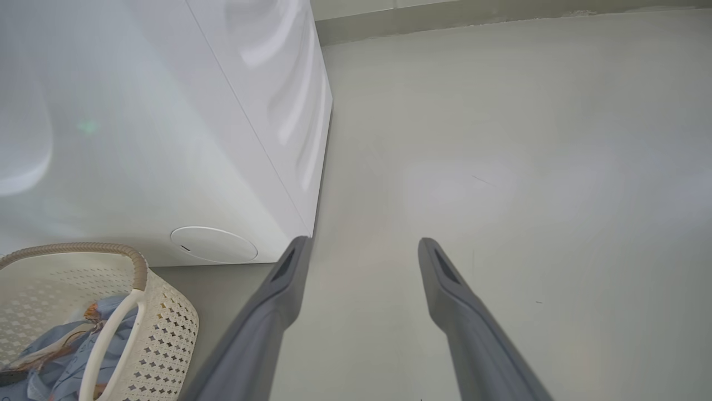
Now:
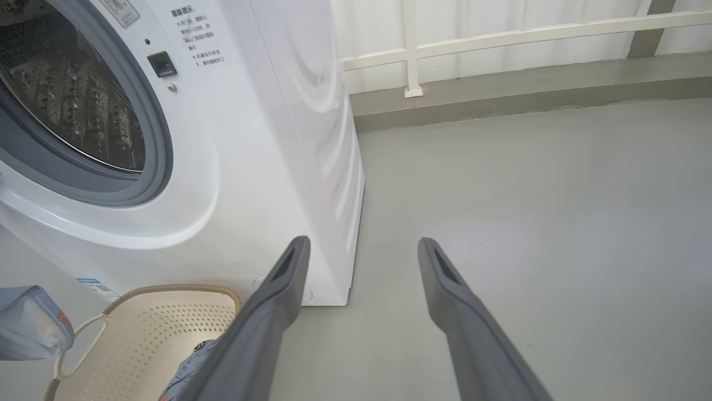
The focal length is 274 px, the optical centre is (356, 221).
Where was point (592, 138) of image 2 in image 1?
[610, 50]
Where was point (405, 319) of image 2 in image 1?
[381, 277]
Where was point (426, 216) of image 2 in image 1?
[409, 146]
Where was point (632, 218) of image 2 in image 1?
[660, 145]
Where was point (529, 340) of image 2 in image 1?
[539, 298]
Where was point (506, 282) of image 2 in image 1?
[509, 225]
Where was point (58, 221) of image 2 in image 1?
out of view
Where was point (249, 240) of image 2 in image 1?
[132, 173]
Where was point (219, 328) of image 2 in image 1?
[141, 297]
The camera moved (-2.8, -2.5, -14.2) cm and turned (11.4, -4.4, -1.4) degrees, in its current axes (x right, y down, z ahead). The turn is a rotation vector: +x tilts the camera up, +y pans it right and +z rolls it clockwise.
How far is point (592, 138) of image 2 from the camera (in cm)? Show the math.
In image 1: (610, 50)
Lens distortion: too large to triangulate
Depth: about 80.3 cm
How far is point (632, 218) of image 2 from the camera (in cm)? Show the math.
In image 1: (660, 145)
Lens distortion: too large to triangulate
Depth: about 57.4 cm
